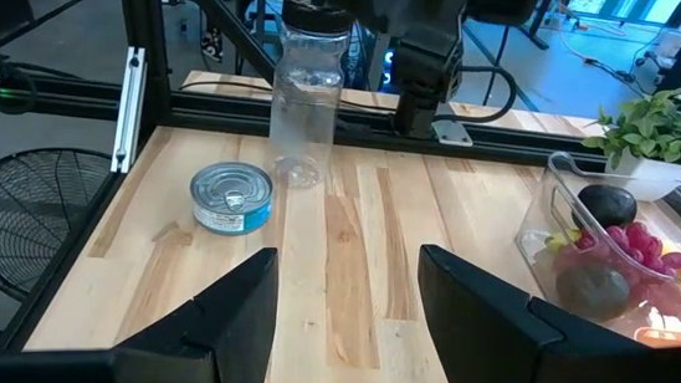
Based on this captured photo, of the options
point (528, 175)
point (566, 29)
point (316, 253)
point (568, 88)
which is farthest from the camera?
point (566, 29)

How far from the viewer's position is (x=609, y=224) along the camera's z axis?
42.5 cm

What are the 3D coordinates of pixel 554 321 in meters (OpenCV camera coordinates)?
(0.035, 0.021, 0.068)

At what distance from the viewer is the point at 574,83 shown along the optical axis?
11.076 ft

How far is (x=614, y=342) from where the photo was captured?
0.062 metres

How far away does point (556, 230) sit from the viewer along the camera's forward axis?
0.412m

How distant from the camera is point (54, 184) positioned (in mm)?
911

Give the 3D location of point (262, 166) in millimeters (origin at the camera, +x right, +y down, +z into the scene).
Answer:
(-99, -32, 510)

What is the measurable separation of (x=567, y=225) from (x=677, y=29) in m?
4.955

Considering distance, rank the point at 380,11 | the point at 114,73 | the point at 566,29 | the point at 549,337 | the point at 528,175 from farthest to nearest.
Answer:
1. the point at 566,29
2. the point at 114,73
3. the point at 528,175
4. the point at 380,11
5. the point at 549,337

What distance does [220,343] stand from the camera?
59mm

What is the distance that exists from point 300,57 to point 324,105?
5.6cm

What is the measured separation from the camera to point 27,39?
8.363 feet

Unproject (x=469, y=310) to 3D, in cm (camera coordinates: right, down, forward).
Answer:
(2.5, 2.3, 8.0)

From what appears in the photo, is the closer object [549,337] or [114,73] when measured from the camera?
[549,337]

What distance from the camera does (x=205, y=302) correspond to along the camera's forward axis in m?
0.071

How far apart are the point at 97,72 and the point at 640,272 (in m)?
2.733

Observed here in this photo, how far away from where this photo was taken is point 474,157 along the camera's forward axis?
60.1 cm

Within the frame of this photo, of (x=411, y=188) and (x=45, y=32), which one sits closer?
(x=411, y=188)

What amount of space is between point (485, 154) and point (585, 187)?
16.5cm

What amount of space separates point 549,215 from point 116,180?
466 mm

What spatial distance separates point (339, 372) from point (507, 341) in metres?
0.277

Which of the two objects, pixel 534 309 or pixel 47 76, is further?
pixel 47 76
